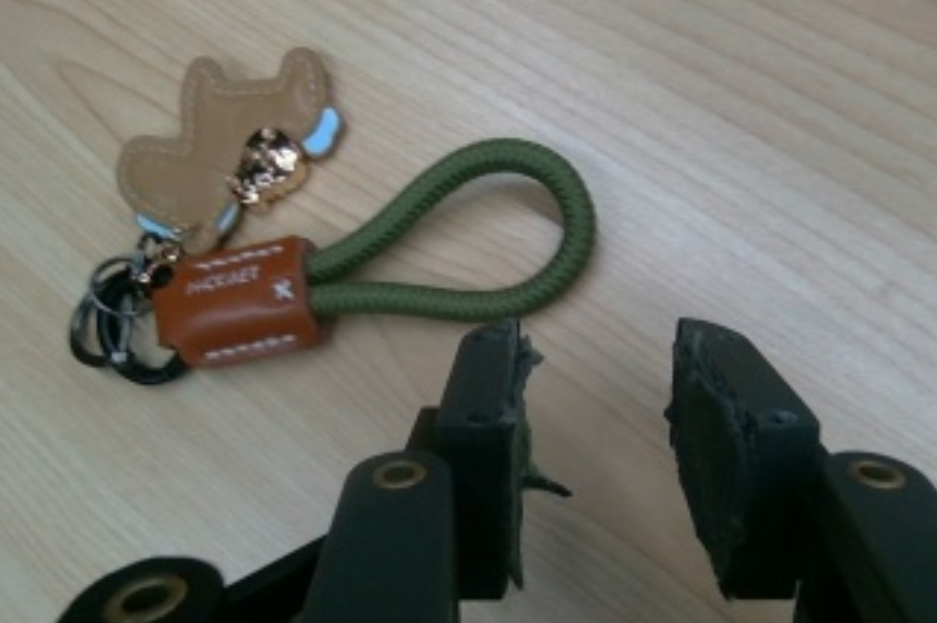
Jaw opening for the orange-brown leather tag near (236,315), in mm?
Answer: Around 24mm across.
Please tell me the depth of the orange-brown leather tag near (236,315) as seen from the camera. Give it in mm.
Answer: Somewhere near 137mm.
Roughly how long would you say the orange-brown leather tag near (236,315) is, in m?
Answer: Estimated 0.035m.
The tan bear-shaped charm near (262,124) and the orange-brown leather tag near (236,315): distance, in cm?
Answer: Just about 4.8cm.
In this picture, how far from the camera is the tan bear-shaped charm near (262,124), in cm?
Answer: About 15.1cm.
